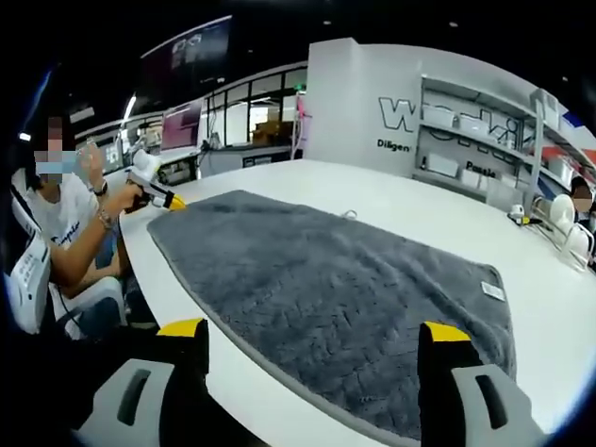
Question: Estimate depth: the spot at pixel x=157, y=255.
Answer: ~29.0 centimetres

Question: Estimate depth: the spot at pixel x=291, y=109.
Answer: ~366.3 centimetres

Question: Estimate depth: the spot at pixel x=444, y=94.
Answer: ~170.3 centimetres

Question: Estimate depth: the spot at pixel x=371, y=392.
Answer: ~10.6 centimetres

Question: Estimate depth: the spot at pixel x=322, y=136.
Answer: ~289.1 centimetres

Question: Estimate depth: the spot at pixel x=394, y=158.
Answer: ~249.9 centimetres

